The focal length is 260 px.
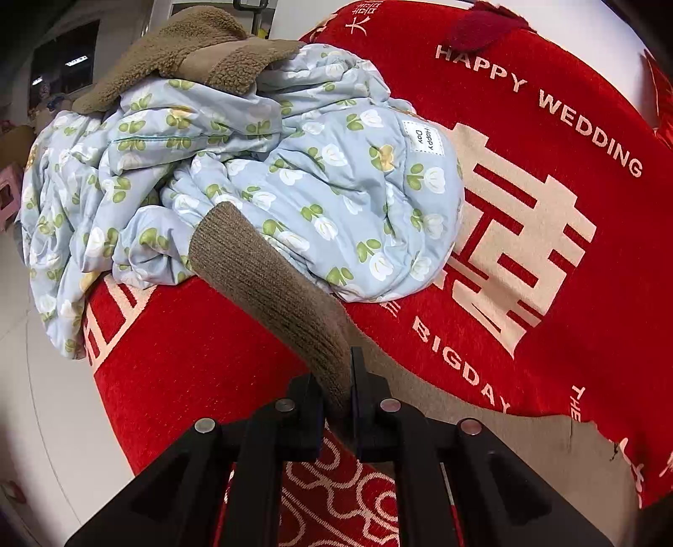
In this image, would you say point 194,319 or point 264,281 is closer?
point 264,281

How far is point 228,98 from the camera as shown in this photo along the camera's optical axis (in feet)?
0.672

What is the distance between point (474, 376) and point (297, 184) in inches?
12.35

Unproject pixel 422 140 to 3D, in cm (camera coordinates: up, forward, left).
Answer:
(17.9, 26.7, -10.2)

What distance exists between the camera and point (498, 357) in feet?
1.098

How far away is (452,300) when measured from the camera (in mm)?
379

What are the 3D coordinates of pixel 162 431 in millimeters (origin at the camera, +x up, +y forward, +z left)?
(-121, 155, 148)

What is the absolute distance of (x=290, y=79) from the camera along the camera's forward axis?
10.62 inches

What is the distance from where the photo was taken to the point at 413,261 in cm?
29.9

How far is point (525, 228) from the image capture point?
326 millimetres

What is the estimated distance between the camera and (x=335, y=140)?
271 millimetres

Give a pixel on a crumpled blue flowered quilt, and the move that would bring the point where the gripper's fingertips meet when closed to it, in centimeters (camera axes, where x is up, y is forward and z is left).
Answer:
[295,181], offset (15.3, 13.9, 4.9)

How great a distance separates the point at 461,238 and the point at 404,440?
0.389 meters

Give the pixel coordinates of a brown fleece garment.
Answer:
(198,55)

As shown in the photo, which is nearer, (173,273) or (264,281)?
(264,281)

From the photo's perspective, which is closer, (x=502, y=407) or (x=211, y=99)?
(x=211, y=99)

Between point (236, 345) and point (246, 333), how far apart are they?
0.016 metres

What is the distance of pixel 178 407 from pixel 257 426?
168 mm

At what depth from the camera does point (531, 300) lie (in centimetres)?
33.6
